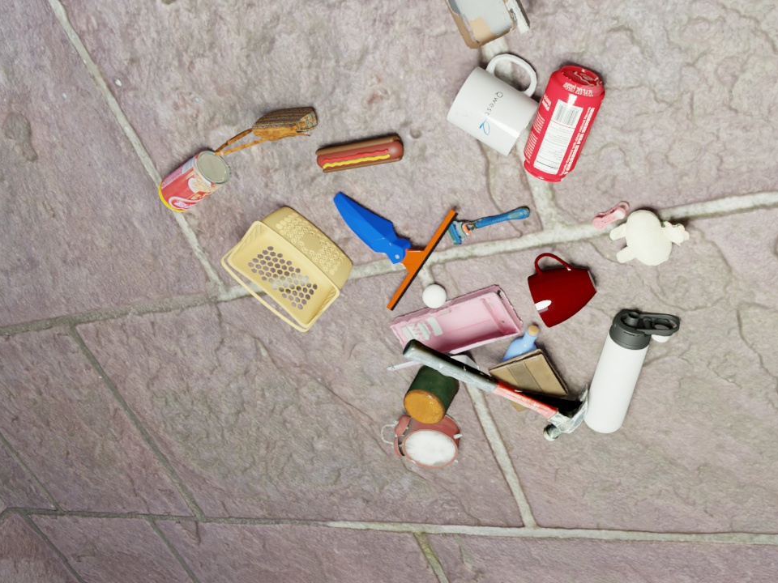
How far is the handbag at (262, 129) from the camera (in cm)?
110.8
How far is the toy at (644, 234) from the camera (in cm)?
105.3
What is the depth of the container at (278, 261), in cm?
126.6
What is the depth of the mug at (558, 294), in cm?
113.7
